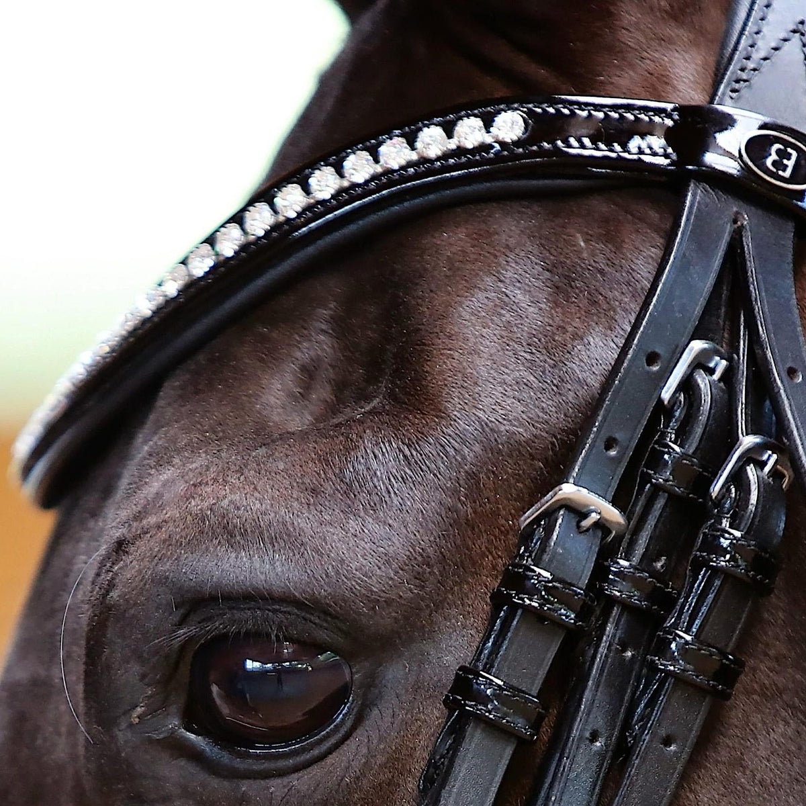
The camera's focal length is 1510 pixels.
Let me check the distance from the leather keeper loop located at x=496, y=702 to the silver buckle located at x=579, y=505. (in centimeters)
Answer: The silver buckle located at x=579, y=505 lies at a distance from the leather keeper loop located at x=496, y=702 of about 5.0 cm.
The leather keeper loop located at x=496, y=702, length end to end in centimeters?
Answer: The object referred to as the leather keeper loop located at x=496, y=702 is roughly 2.2 cm long.
